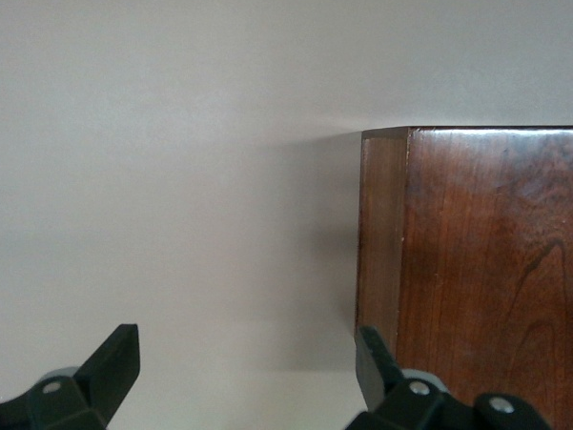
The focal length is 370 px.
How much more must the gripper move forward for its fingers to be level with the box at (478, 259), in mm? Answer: around 216 mm
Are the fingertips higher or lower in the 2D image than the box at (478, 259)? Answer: lower
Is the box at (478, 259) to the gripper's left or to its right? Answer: right
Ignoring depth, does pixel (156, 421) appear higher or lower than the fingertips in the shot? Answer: lower
